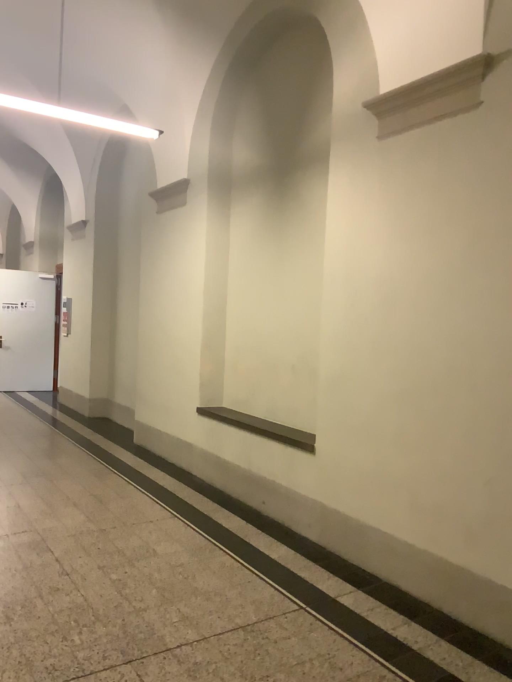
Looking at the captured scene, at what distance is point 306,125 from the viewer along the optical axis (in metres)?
4.73

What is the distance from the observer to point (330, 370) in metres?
4.02

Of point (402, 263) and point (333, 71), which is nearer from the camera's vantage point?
point (402, 263)

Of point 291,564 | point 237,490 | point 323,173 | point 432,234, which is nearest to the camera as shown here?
point 432,234

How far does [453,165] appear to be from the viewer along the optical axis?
319 cm

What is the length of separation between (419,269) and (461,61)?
1.18 metres

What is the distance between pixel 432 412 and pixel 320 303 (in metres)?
1.32

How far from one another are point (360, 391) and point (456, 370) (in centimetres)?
78

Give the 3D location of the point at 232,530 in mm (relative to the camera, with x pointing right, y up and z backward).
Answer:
(-170, -1456, -4180)

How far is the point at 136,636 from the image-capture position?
2.78 m

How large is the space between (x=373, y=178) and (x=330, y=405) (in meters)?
1.57

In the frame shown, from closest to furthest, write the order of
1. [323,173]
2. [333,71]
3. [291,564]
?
[291,564] < [333,71] < [323,173]

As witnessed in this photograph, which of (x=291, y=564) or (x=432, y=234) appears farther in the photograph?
(x=291, y=564)

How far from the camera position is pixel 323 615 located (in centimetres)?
306

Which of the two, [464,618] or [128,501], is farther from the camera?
[128,501]

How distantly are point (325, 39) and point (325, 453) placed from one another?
317 centimetres

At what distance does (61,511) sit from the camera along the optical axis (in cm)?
440

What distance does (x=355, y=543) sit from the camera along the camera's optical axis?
148 inches

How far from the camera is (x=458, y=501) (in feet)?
10.2

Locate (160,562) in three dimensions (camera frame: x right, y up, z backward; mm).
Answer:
(-606, -1460, -3605)

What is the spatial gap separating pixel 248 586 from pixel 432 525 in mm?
1137

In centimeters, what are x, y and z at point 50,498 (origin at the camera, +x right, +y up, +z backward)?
(-169, -137, -469)

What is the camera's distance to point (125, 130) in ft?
14.0
